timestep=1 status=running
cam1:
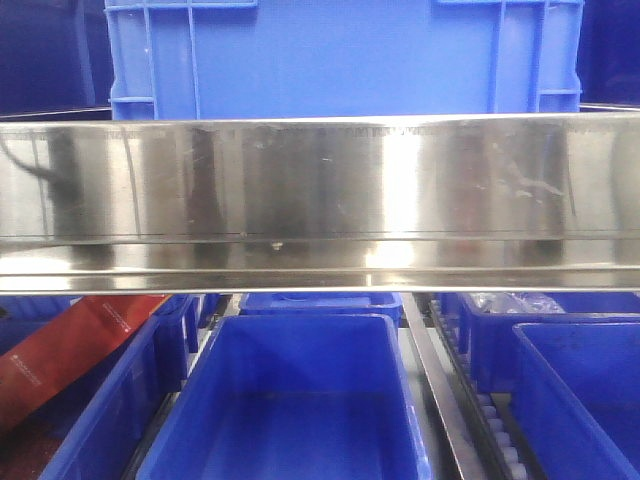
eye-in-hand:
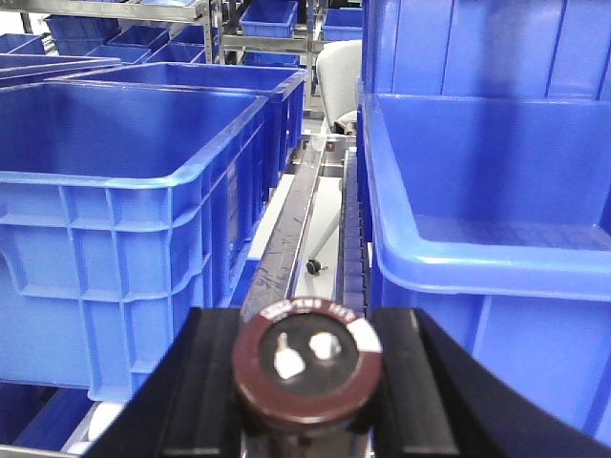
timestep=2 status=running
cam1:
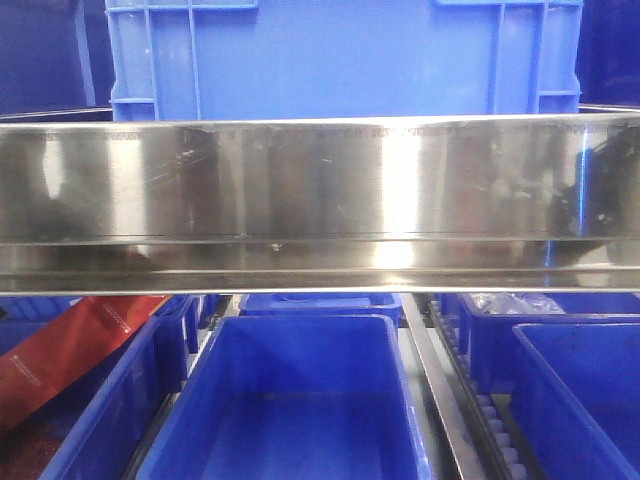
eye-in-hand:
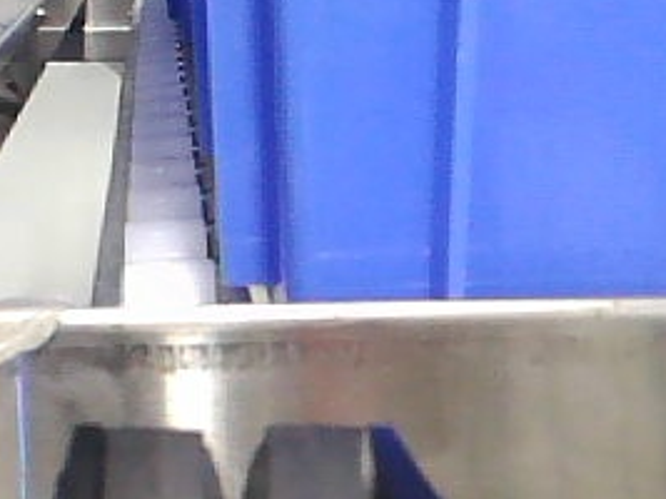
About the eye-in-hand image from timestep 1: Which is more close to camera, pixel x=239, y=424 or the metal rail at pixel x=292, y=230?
Pixel x=239, y=424.
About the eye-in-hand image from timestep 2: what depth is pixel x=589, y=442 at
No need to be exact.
22 centimeters.
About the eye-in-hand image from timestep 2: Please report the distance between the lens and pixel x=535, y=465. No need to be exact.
22 centimeters.
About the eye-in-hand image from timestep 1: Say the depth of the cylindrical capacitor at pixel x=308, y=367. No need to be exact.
8 centimeters.
